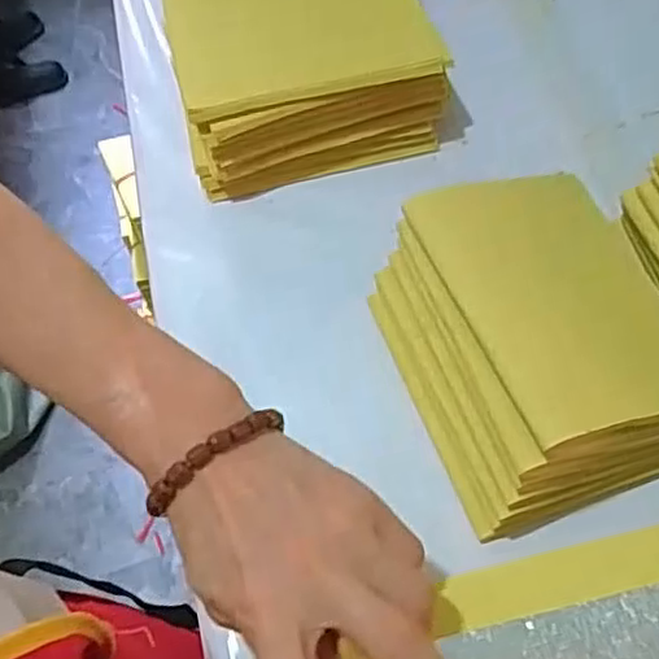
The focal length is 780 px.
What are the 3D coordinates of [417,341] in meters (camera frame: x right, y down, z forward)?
(0.050, 0.007, 0.444)

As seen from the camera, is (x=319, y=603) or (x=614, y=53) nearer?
(x=319, y=603)

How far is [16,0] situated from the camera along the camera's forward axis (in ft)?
6.525

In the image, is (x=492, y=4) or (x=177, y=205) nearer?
(x=177, y=205)

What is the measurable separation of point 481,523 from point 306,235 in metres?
0.234

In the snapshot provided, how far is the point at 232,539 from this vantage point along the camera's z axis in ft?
0.906

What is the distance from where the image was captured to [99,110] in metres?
1.870

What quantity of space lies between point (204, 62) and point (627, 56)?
0.388 meters

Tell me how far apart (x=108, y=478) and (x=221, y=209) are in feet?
3.228

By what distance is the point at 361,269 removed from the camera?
0.544 m

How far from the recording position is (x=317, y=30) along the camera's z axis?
54.3 centimetres

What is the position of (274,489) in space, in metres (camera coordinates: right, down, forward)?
(-0.020, 0.060, 0.291)

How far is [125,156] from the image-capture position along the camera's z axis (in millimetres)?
1039

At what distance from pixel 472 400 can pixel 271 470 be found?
14.2cm

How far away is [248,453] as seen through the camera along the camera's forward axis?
0.986ft

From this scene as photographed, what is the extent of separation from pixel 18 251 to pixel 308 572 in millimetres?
171

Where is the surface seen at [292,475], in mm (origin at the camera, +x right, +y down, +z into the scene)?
(-14, 55, 297)

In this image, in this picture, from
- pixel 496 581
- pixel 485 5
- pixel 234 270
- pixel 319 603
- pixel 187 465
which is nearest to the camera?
pixel 319 603

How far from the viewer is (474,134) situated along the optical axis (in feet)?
2.343

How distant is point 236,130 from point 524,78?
0.330 metres

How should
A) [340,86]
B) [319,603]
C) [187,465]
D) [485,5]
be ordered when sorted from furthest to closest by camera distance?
1. [485,5]
2. [340,86]
3. [187,465]
4. [319,603]

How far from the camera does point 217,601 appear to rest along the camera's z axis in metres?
0.275

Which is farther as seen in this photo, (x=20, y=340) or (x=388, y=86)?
(x=388, y=86)
